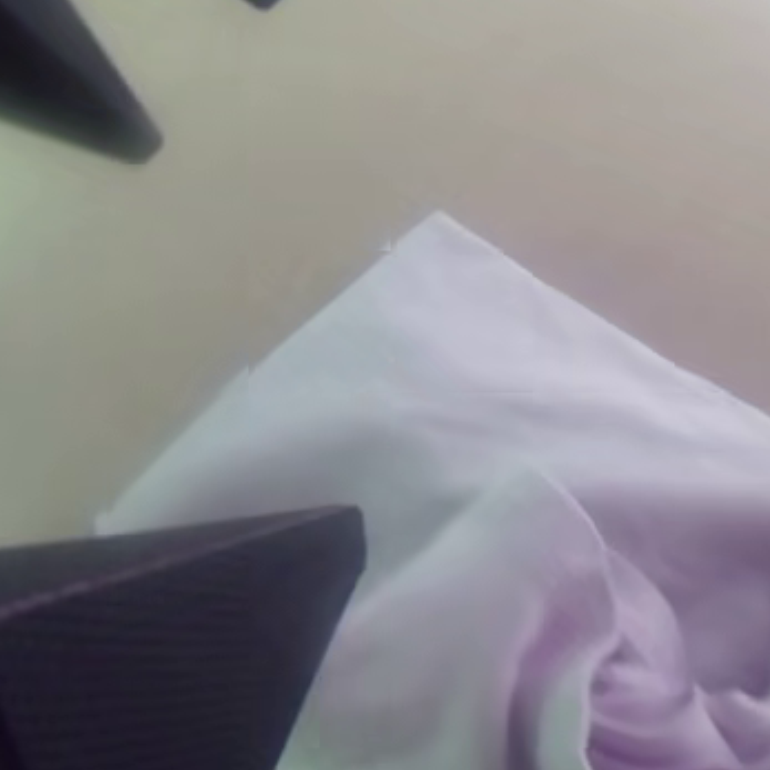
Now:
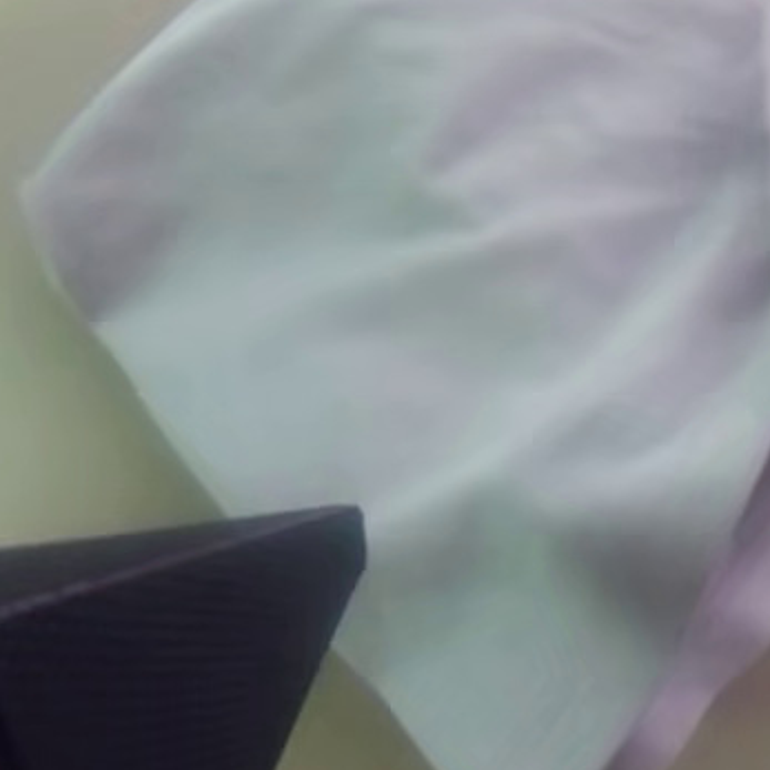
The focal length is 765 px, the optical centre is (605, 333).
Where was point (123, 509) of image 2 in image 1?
out of view
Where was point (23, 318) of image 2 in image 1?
hidden
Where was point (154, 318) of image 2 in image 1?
hidden
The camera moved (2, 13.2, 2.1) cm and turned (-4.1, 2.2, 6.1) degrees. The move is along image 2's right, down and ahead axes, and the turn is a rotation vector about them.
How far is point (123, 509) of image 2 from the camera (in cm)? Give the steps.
In image 1: out of view, so can't triangulate
Estimated depth ≈ 22.5 cm
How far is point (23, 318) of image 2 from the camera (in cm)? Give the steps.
In image 1: hidden, so can't triangulate
Estimated depth ≈ 24.4 cm
